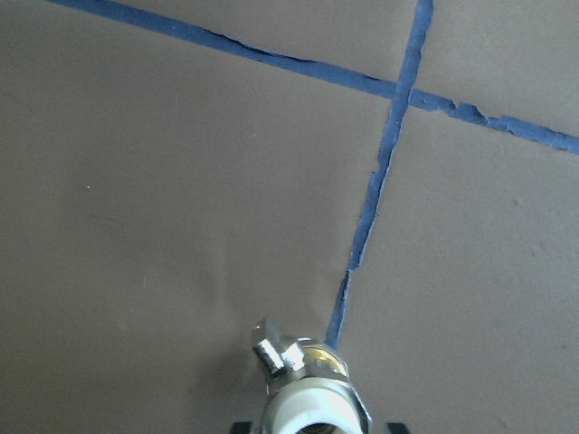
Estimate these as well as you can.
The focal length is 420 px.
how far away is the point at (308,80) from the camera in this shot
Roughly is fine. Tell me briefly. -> Estimated at 24 cm.
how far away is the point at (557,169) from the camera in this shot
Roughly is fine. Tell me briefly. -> Estimated at 24 cm.
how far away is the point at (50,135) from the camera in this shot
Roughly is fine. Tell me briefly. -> Estimated at 24 cm.
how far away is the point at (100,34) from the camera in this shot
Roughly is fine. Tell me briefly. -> Estimated at 24 cm.
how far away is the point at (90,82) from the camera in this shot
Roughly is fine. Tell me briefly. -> Estimated at 24 cm.
